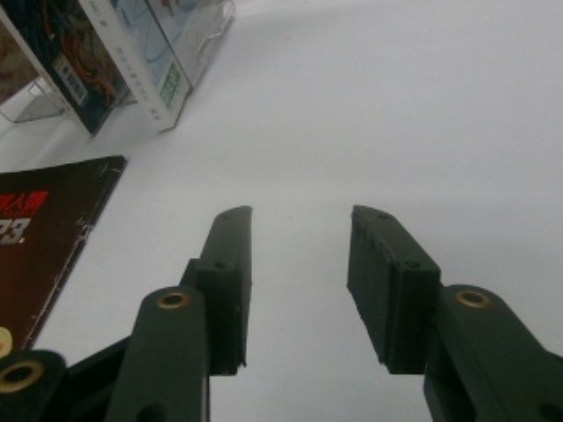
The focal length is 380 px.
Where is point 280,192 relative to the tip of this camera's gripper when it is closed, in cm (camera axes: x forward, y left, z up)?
(12.1, 0.5, 1.8)

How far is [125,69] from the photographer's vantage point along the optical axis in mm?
264

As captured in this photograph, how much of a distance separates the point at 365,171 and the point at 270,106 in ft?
0.338

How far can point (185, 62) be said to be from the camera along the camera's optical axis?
1.062 ft

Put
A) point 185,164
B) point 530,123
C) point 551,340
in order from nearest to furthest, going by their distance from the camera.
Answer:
point 551,340 → point 530,123 → point 185,164

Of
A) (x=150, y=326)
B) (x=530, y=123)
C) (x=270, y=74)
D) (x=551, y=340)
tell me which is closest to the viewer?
(x=150, y=326)

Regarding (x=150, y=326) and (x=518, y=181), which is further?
(x=518, y=181)

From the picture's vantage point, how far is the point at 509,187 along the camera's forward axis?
19.3 cm

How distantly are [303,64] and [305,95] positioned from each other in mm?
44

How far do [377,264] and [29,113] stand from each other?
45.7 cm

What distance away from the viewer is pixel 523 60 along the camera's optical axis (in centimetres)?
24.6

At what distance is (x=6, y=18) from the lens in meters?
0.252

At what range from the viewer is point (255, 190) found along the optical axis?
9.44 inches

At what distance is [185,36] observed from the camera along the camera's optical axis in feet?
1.071

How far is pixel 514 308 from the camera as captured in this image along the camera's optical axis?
0.519 ft

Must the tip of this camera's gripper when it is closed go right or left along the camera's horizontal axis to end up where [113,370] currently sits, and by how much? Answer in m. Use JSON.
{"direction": "left", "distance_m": 0.033}

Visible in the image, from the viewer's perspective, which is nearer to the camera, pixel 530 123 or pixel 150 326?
pixel 150 326

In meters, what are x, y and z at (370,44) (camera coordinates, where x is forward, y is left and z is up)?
(0.304, -0.070, 0.131)

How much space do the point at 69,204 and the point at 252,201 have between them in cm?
14.8

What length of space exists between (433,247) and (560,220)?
5.5 centimetres

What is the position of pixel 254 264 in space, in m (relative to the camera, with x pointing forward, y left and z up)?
(0.206, 0.015, -0.029)

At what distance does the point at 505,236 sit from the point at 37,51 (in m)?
0.326

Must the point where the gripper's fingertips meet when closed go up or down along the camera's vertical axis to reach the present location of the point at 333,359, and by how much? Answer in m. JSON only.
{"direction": "down", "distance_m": 0.057}

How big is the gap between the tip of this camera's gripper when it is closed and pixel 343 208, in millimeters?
105

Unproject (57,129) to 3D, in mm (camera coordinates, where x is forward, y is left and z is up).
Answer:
(370, 223, 81)

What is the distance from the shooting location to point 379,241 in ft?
0.278

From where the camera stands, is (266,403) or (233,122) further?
(233,122)
